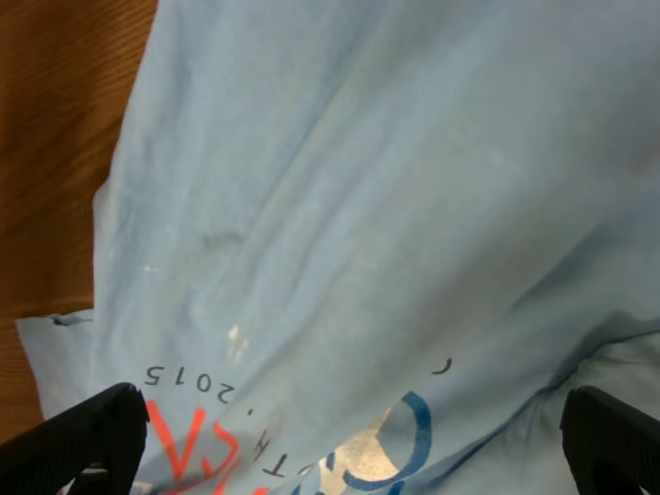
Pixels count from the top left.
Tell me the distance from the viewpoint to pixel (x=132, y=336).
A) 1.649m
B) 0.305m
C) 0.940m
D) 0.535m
B
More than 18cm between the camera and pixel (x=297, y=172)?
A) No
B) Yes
B
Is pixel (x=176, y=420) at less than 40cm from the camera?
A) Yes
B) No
A
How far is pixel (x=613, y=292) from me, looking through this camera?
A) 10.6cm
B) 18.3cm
B
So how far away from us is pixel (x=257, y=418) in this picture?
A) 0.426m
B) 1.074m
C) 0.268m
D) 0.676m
C
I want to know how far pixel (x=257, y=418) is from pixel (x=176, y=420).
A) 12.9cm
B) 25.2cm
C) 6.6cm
C
